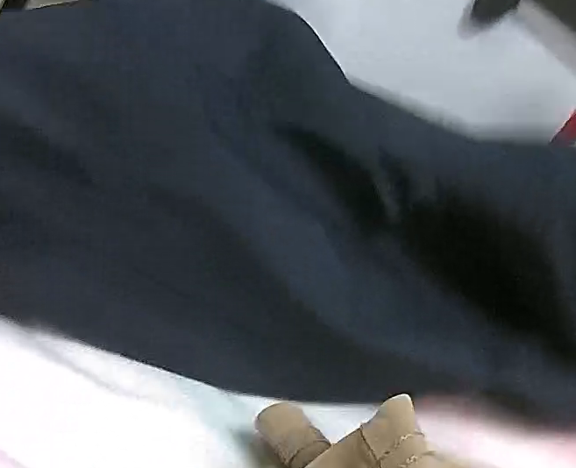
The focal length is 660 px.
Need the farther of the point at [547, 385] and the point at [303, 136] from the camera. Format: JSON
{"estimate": "point at [547, 385]"}

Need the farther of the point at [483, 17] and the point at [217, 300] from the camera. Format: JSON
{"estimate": "point at [483, 17]"}

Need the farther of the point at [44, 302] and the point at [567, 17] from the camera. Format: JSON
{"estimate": "point at [567, 17]"}

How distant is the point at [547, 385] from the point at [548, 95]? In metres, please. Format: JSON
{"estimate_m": 1.301}

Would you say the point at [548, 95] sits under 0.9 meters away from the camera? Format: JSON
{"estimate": false}

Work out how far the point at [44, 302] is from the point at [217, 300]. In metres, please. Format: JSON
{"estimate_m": 0.066}

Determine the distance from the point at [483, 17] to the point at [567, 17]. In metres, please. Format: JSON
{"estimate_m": 0.202}

